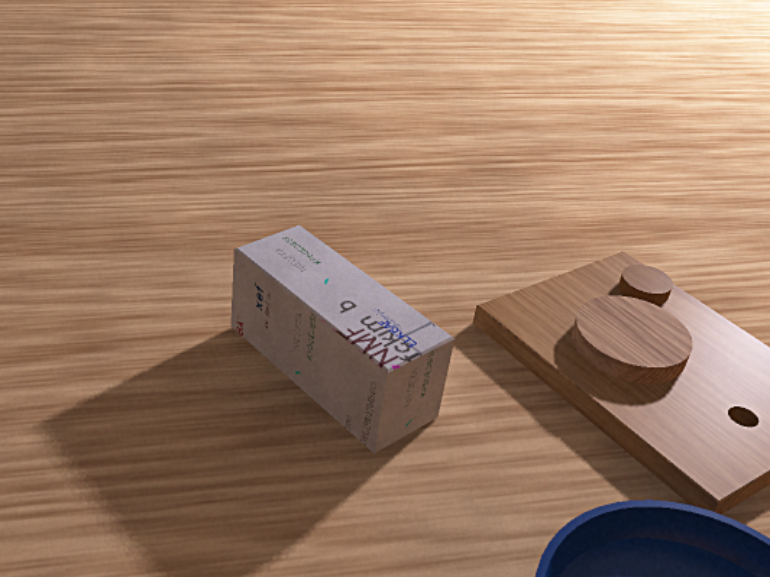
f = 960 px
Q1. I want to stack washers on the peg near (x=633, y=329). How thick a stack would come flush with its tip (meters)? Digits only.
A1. 0.008

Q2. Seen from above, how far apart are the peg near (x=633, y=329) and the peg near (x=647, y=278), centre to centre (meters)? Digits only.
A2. 0.041

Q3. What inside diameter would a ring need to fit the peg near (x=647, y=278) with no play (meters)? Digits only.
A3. 0.020

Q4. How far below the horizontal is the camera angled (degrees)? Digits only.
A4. 35

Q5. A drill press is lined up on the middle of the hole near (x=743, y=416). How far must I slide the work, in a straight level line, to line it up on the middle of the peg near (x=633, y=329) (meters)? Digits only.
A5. 0.048

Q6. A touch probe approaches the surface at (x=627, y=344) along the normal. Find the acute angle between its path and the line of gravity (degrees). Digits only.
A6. 0

